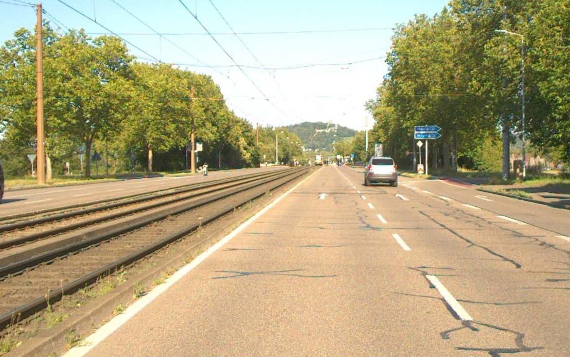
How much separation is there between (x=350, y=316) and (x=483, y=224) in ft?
38.6

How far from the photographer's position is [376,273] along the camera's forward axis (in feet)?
34.7

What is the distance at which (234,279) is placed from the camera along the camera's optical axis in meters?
10.1

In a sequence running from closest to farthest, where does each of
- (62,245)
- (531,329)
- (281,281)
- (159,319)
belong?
(531,329), (159,319), (281,281), (62,245)

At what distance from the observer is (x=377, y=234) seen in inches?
640

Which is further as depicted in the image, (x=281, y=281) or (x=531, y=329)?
(x=281, y=281)

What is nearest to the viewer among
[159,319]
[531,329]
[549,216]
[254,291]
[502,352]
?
[502,352]

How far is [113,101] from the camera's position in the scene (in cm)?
7063

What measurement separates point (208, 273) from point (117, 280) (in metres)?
1.24

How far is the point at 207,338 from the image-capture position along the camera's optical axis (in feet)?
22.5

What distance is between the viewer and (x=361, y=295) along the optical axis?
8889 mm

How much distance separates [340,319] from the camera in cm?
758

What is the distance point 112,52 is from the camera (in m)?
75.3

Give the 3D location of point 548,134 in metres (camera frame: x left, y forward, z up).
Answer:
(-17.08, 49.78, 2.72)

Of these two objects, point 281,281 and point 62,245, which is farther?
point 62,245

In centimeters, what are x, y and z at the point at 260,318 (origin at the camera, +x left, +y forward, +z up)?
(24, 772, -130)

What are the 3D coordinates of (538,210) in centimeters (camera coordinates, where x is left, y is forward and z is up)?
(-808, 2455, -97)

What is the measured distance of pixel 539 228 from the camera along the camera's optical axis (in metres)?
17.8

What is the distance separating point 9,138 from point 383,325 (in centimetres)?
6139

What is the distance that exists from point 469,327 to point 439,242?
7.48m

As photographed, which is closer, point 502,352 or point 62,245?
point 502,352

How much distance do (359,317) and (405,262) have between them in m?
4.21

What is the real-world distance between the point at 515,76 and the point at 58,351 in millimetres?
46797
